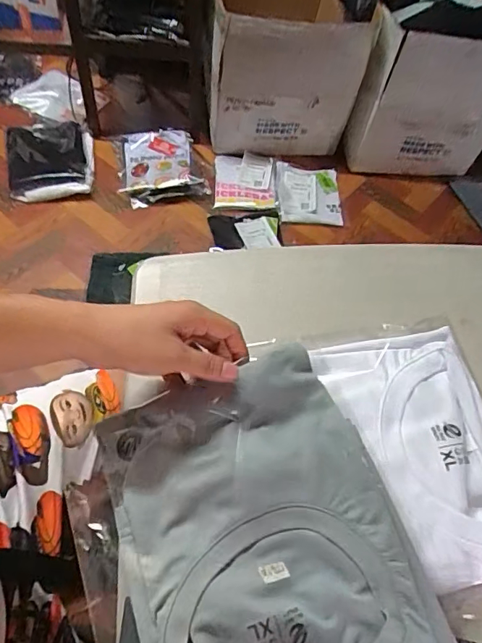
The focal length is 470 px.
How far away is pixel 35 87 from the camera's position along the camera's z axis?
1.696 metres

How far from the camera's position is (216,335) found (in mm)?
383

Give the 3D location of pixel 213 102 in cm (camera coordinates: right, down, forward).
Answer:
(-8.4, -67.6, 145.3)

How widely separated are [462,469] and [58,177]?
1421mm

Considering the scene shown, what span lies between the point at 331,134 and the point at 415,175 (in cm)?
34.2

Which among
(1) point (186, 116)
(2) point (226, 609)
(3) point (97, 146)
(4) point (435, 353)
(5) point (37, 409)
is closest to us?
(2) point (226, 609)

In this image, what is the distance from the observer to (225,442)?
0.368m

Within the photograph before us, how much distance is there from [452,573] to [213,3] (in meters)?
1.450

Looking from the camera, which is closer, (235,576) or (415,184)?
(235,576)

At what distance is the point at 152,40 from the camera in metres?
1.343

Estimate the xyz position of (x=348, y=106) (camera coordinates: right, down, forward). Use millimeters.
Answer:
(323, -646, 1416)

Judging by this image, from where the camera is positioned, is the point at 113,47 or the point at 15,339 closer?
the point at 15,339

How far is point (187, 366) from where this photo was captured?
1.136 feet

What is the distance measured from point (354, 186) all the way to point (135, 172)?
0.721 m

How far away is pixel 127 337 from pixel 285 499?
0.169 metres

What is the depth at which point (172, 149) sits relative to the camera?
1.569m

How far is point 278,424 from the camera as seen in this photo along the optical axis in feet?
1.258

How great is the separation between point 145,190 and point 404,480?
1272 mm

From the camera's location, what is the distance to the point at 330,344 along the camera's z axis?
0.456 meters

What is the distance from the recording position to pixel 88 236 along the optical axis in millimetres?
1447

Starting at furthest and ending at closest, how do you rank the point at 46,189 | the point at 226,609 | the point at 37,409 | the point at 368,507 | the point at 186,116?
the point at 186,116 > the point at 46,189 > the point at 37,409 > the point at 368,507 > the point at 226,609

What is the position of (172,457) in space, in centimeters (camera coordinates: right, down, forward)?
(-5.3, 10.6, 36.6)

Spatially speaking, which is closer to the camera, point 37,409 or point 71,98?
point 37,409
